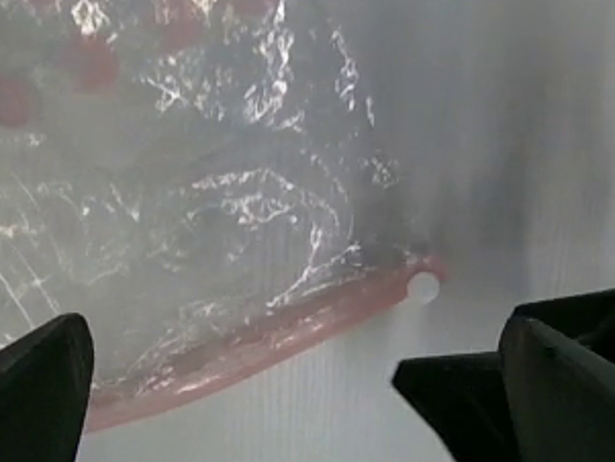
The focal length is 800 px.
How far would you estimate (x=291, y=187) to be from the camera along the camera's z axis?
0.371 metres

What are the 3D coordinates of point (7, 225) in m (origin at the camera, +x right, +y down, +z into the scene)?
(-0.132, -0.002, 0.350)

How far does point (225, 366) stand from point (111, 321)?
5.7cm

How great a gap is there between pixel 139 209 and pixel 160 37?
7.7 centimetres

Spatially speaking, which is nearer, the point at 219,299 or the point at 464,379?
the point at 464,379

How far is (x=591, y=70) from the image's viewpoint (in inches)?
15.46

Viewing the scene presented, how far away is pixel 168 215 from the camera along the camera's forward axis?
36.2 cm

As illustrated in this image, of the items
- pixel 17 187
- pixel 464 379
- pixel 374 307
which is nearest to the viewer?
pixel 464 379

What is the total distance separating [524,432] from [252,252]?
0.792 feet

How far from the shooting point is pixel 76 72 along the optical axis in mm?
347

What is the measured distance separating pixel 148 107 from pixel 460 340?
0.188 meters

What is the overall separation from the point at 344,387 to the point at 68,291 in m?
0.138

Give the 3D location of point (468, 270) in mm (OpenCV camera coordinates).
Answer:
(80, 20, 393)

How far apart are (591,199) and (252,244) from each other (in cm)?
17.3

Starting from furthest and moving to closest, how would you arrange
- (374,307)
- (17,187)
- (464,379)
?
(374,307) > (17,187) > (464,379)

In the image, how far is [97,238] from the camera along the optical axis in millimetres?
357

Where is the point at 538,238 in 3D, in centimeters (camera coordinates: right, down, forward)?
(11.5, 0.4, 39.8)

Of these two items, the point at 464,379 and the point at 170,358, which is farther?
the point at 170,358

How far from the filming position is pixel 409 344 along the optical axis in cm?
39.2

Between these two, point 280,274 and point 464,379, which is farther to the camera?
point 280,274

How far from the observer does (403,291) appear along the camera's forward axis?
0.385 metres

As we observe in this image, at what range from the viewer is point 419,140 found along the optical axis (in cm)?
38.0

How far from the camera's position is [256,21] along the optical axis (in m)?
0.360
